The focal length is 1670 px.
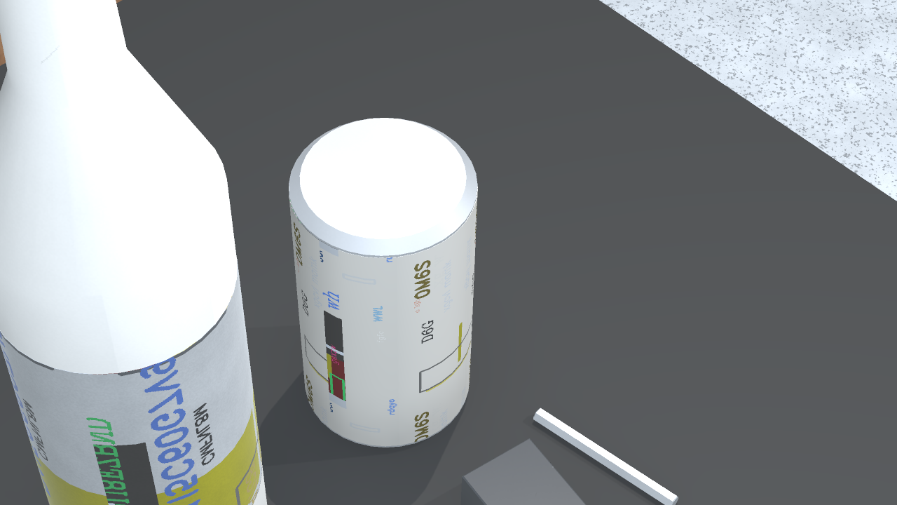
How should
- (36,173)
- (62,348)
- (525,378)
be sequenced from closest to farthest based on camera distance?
(36,173), (62,348), (525,378)

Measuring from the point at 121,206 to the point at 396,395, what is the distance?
0.641 ft

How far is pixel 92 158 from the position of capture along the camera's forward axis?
444mm

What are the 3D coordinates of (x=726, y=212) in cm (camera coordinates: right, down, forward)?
(12.3, -1.8, 73.8)

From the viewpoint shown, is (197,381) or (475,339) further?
(475,339)

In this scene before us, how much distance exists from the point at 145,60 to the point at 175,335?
335 mm

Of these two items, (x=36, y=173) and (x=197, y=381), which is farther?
(x=197, y=381)

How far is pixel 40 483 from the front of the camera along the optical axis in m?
0.640

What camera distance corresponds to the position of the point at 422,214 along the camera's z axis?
1.867 ft

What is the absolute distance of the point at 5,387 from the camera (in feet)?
2.196

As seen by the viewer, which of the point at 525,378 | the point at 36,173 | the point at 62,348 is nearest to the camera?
the point at 36,173

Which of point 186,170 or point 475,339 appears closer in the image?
point 186,170

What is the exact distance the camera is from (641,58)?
0.802 meters

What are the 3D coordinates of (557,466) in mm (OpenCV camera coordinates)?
(42, 83, 649)

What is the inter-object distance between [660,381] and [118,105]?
0.304m

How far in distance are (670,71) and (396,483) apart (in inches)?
10.43

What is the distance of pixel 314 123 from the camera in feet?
2.526

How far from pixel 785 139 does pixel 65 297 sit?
40.7 cm

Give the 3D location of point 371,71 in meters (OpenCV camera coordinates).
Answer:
(-0.036, -0.086, 0.793)

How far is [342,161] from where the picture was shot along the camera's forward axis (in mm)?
585

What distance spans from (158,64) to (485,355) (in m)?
0.231

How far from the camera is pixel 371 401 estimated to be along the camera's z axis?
0.626 m

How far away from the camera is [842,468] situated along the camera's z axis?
65.0 centimetres
